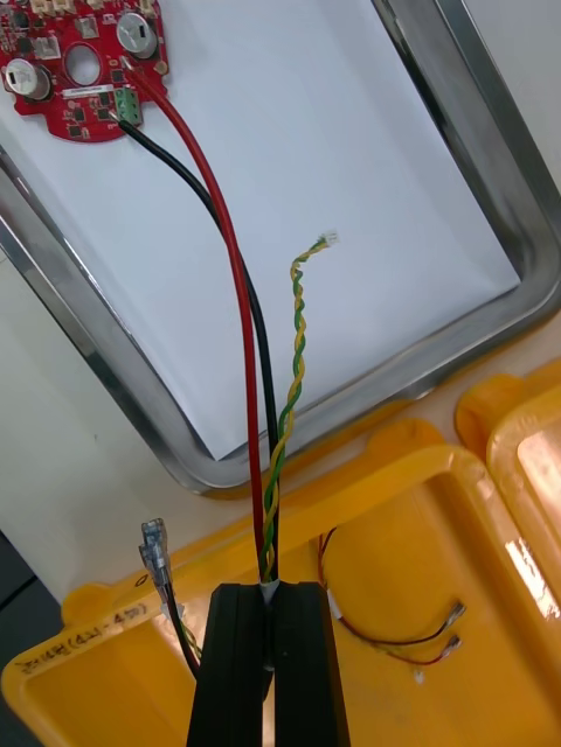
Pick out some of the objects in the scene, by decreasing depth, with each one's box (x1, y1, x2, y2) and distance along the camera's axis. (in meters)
- yellow plastic bin: [2, 421, 561, 747]; 0.304 m
- white paper sheet: [0, 0, 518, 458]; 0.252 m
- red circuit board: [0, 0, 168, 142]; 0.238 m
- metal tray: [0, 0, 561, 491]; 0.229 m
- yellow plastic bin: [456, 361, 561, 600]; 0.219 m

